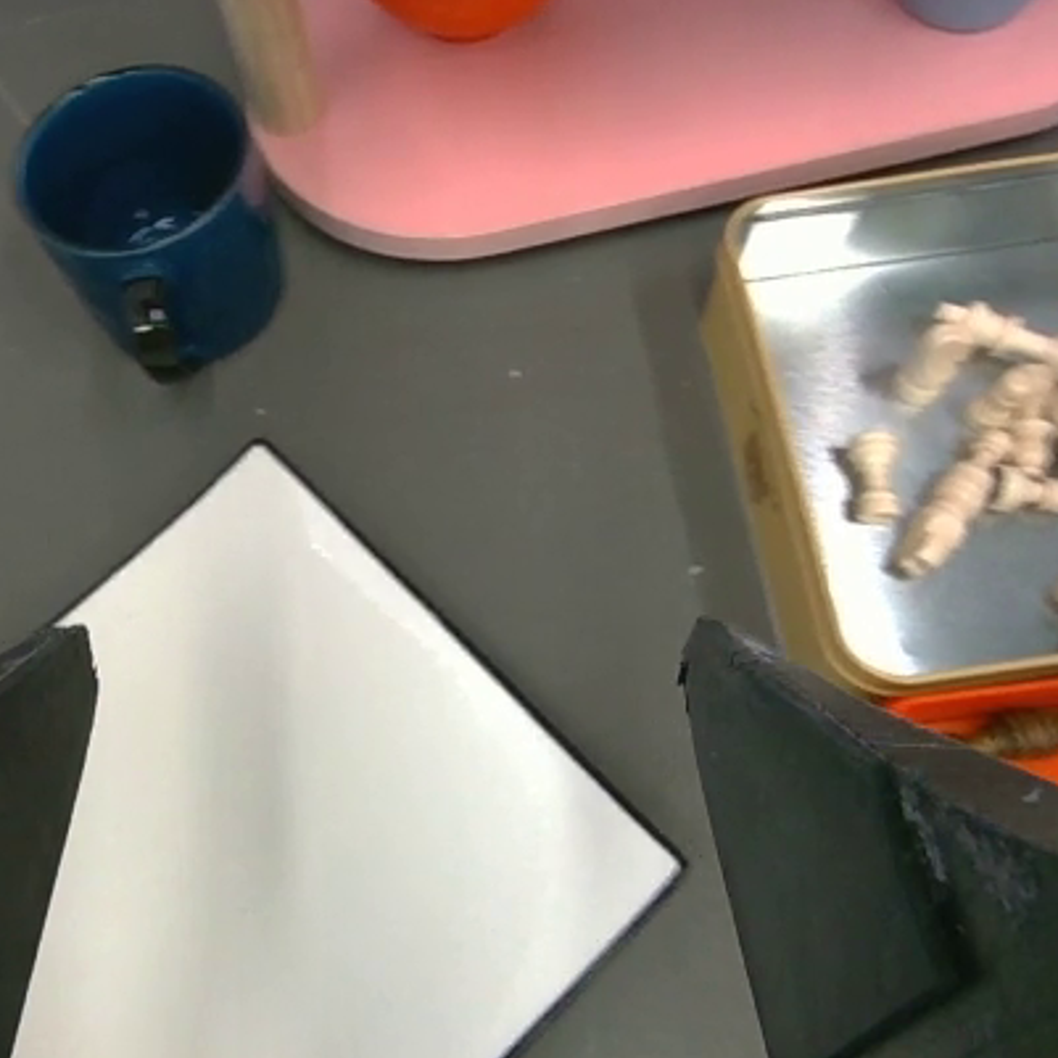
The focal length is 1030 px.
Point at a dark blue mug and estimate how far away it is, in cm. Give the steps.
Position in the image: (143, 188)
Opposite edges: (91, 80), (227, 351)
Span in pixels = sqrt((227 - 91)**2 + (351 - 80)**2) = 303 px
Actual span ~ 11.4 cm
Depth = focal length * actual span / span in pixels = 1030 * 11.4 / 303 = 38.8 cm
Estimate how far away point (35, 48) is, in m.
0.524
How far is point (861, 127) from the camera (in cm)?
41.1
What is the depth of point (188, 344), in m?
0.409
